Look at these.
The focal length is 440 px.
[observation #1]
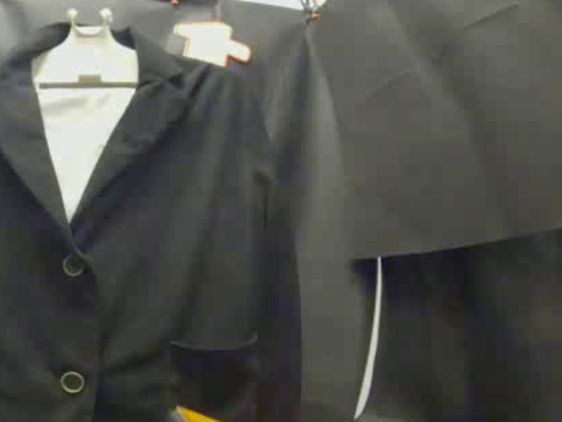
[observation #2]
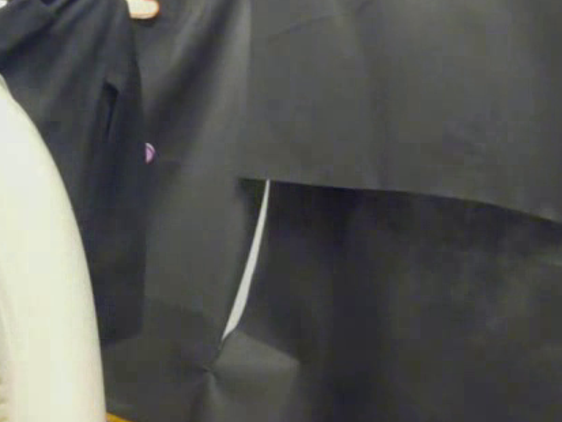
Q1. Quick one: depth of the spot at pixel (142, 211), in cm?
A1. About 55.9 cm

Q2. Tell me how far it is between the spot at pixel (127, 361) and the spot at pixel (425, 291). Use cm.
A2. About 71.0 cm

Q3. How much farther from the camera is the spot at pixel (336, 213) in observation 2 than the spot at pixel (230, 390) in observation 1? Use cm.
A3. 48.1 cm

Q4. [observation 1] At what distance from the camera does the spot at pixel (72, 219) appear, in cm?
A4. About 37.8 cm

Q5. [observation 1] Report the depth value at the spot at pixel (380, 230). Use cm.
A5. About 92.6 cm

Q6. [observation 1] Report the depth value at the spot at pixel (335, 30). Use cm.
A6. About 101.6 cm

